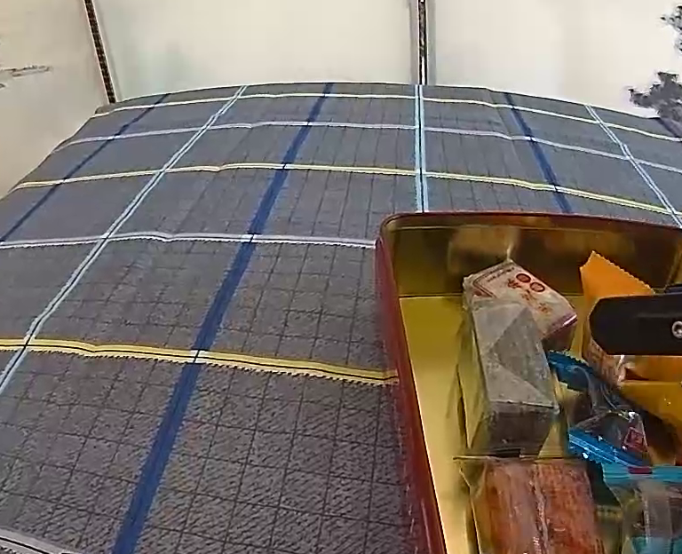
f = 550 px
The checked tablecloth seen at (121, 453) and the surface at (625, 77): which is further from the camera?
surface at (625, 77)
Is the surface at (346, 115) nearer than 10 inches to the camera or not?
No.
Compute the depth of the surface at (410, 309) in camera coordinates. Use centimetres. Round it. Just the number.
26
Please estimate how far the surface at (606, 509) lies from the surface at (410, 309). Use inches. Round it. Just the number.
5
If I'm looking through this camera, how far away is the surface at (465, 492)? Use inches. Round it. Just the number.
7
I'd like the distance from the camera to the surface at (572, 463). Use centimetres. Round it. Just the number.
17
